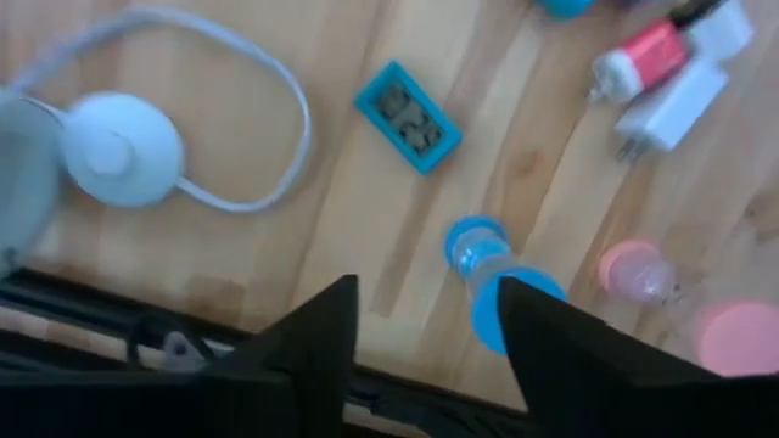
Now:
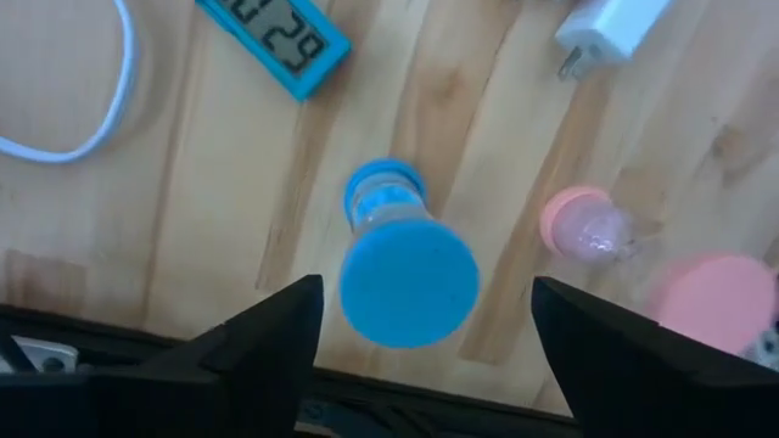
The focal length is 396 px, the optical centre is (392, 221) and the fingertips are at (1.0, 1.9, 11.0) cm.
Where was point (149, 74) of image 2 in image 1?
[314, 153]
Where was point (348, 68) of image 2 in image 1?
[457, 151]
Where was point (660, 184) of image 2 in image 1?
[701, 241]
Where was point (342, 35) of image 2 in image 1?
[456, 128]
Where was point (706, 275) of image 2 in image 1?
[735, 317]
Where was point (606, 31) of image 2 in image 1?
[654, 129]
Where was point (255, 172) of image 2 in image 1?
[379, 223]
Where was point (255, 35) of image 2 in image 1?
[394, 129]
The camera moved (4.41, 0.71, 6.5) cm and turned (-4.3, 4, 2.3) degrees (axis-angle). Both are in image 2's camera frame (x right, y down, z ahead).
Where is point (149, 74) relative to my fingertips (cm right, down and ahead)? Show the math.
In image 1: (314, 153)
Lens distortion: small
Corrected for the turn = (314, 153) rotated by (4.3, -4, -2.3) degrees = (280, 124)
Disparity in x = 280 - 149 = 131 px
Pixels from centre = 280 - 392 = -112 px
Depth = (focal length × move right - pixels from centre × move ahead) / disparity = (396 × 4.41 - (-112) × 6.5) / 131 = (1746.36 - (-728)) / 131 = 2474.36 / 131 = 18.9 cm
Right of the camera ≈ -11.8 cm
Down from the camera ≈ -7.1 cm
From the fingertips = (right, down, depth) - fingertips = (-11.8, -7.1, 18.9) - (1.0, 1.9, 11.0) = (-12.8, -9.0, 7.9) cm
Would closing now pinch that exact spot? no
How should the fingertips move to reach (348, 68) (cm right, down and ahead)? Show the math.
In image 1: (457, 151)
Lens distortion: small
Corrected for the turn = (457, 151) rotated by (4.3, -4, -2.3) degrees = (426, 119)
Disparity in x = 426 - 348 = 78 px
Pixels from centre = 426 - 392 = 34 px
Depth = (focal length × move right - pixels from centre × move ahead) / disparity = (396 × 4.41 - 34 × 6.5) / 78 = (1746.36 - 221) / 78 = 1525.36 / 78 = 19.6 cm
Right of the camera = (x - centre x) × depth / focal length = (348 - 392) × 19.6 / 396 = -2.2 cm
Down from the camera = (y - centre y) × depth / focal length = (68 - 221) × 19.6 / 396 = -7.6 cm
From the fingertips = (right, down, depth) - fingertips = (-2.2, -7.6, 19.6) - (1.0, 1.9, 11.0) = (-3.2, -9.5, 8.6) cm
Would closing now pinch that exact spot? no
